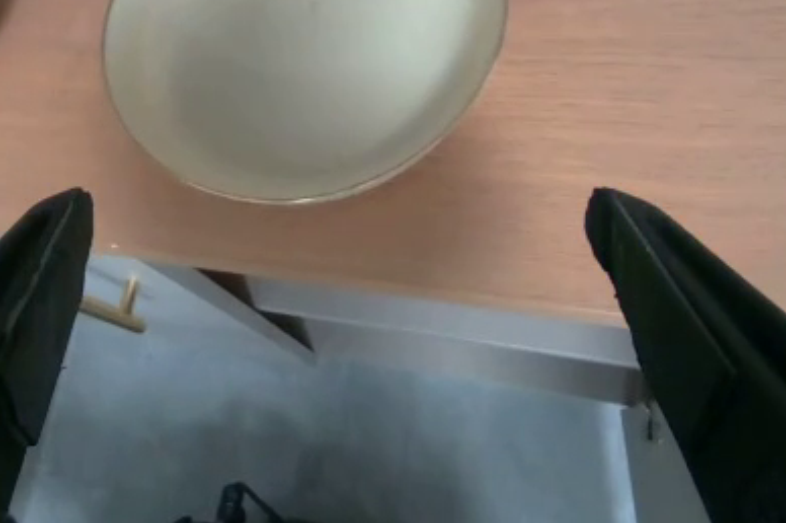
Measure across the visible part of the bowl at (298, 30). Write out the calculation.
True size ≈ 14.6 cm
Opposite edges: (106, 30), (503, 30)
Size in the image = 503 - 106 = 397 px
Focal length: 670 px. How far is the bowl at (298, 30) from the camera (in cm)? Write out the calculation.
Distance from the camera = focal length · true size / size in the image = 670 · 14.6 / 397 = 24.6 cm
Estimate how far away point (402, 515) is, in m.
0.918
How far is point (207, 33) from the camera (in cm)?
26.5
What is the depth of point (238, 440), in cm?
99.2
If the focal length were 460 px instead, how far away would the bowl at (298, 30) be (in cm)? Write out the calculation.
Distance from the camera = focal length · true size / size in the image = 460 · 14.6 / 397 = 16.9 cm
